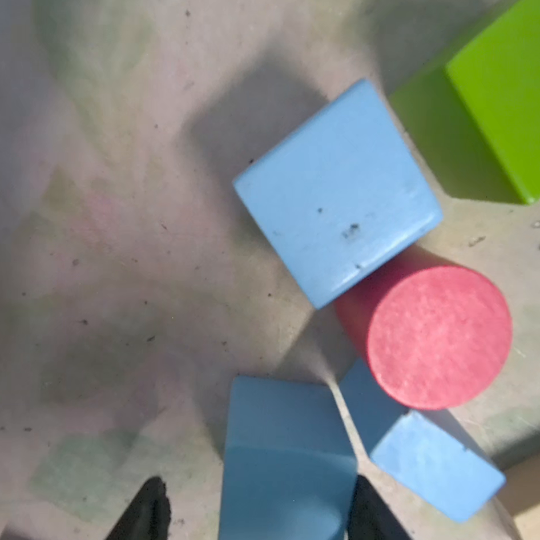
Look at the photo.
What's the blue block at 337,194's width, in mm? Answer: ~30 millimetres
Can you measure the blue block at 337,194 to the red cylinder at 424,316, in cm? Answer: ~2.8 centimetres
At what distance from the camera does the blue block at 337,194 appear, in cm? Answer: ~7.3 centimetres
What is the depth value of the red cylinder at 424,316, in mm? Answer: ~76 millimetres
